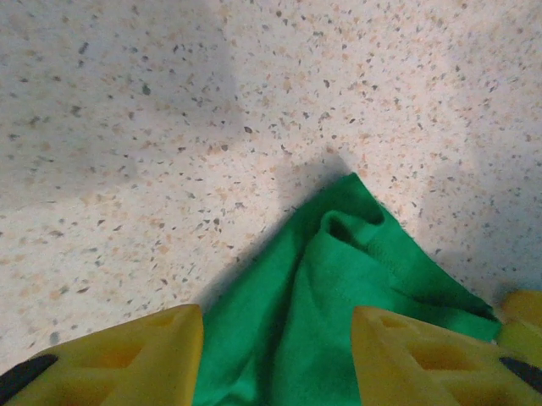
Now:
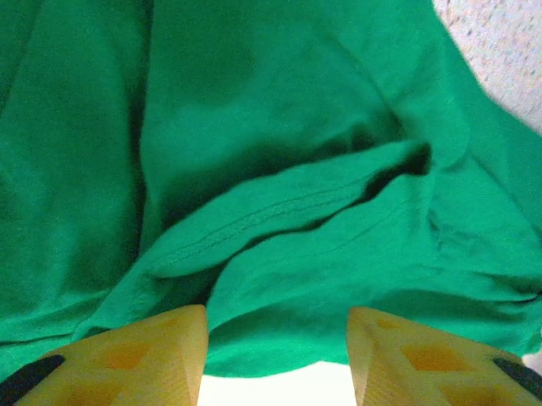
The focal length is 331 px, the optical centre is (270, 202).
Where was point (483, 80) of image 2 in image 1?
out of view
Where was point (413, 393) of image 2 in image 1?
on the gripper
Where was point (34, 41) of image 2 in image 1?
out of view
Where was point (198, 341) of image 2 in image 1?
on the gripper
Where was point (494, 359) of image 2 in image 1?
on the gripper
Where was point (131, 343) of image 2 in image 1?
on the gripper
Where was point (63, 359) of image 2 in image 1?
on the gripper
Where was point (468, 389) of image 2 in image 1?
on the gripper
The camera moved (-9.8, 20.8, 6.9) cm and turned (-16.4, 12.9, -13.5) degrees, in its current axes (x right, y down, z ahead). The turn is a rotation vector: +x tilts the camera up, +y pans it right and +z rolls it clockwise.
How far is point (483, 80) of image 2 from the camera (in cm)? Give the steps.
In image 1: out of view, so can't triangulate
Estimated depth ≈ 19.5 cm
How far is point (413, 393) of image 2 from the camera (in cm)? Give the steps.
In image 1: it moves with the camera, so can't triangulate
Estimated depth ≈ 5.3 cm
